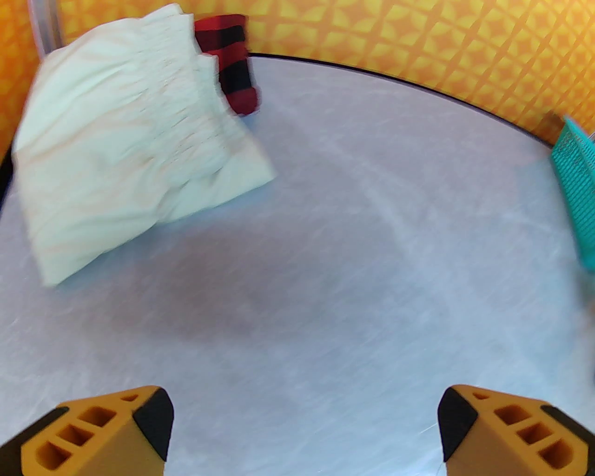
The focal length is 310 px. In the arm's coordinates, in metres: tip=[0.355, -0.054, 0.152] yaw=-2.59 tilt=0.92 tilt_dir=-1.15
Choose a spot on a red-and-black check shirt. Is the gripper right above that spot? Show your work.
Red-and-black check shirt: at (233, 65)
Going straight down, the gripper lands at: (249, 384)
Error right in the picture ≈ -0.043 m
Error up in the picture ≈ 0.314 m
Picture right, in the arm's axes = (cos(yaw), sin(yaw)) = (cos(-2.59), sin(-2.59)) = (-0.852, -0.524)
Picture up, in the arm's axes = (-sin(yaw), cos(yaw)) = (0.524, -0.852)
Move = error right * picture right + error up * picture up = -0.043 * (-0.852, -0.524) + 0.314 * (0.524, -0.852) = (0.201, -0.245) m
Target = tip + move = (0.355, -0.054) + (0.201, -0.245) = (0.556, -0.299) m
Distance to move = sqrt(0.201^2 + (-0.245)^2) = 0.317 m
Lined up (within 0.02 m)? 0.317 >= 0.02, so no
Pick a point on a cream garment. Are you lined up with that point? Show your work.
Cream garment: at (125, 153)
Going straight down, the gripper lands at: (249, 384)
Error right in the picture ≈ -0.121 m
Error up in the picture ≈ 0.170 m
Picture right, in the arm's axes = (cos(yaw), sin(yaw)) = (cos(-2.59), sin(-2.59)) = (-0.852, -0.524)
Picture up, in the arm's axes = (-sin(yaw), cos(yaw)) = (0.524, -0.852)
Move = error right * picture right + error up * picture up = -0.121 * (-0.852, -0.524) + 0.170 * (0.524, -0.852) = (0.192, -0.081) m
Target = tip + move = (0.355, -0.054) + (0.192, -0.081) = (0.547, -0.135) m
Distance to move = sqrt(0.192^2 + (-0.081)^2) = 0.208 m
Lined up (within 0.02 m)? 0.208 >= 0.02, so no
